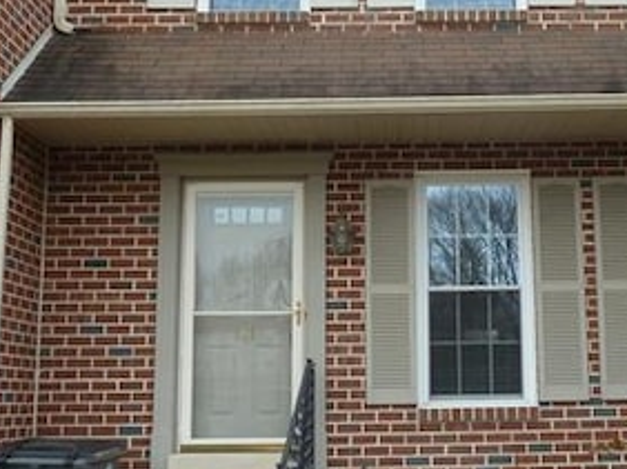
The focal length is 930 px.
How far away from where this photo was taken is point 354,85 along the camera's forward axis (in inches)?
246

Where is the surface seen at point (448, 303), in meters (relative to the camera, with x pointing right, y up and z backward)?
(0.97, -0.49, -6.63)

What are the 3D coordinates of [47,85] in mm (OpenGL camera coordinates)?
(-1756, 1003, -6464)

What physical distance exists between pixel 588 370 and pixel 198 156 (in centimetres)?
315

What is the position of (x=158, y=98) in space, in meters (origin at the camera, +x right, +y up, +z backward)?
(-1.00, 0.90, -6.27)

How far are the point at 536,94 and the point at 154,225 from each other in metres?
2.86

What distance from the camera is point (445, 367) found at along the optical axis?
6548 mm

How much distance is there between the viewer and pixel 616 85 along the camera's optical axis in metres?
5.96

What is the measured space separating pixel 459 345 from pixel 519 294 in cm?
57

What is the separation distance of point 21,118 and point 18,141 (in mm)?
256

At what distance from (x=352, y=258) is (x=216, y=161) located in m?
1.20

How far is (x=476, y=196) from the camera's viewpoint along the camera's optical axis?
22.1ft

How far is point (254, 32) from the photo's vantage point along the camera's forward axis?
714cm

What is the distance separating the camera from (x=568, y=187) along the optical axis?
654 cm

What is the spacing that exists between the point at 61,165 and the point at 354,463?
301cm

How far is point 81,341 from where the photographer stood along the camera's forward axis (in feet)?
22.4

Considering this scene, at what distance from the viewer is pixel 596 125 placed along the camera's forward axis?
6.25 m

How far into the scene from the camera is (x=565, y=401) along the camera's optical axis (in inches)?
249
